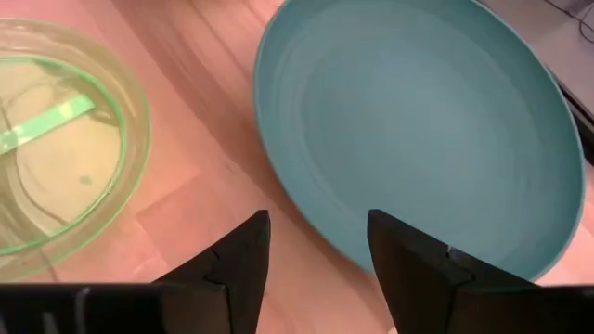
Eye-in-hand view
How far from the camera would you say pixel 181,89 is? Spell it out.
Twenty-one centimetres
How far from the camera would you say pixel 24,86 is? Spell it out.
Nineteen centimetres
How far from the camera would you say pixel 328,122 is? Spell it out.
Twenty-three centimetres
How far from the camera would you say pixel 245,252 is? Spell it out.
Seven centimetres
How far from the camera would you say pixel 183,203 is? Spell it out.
Nineteen centimetres
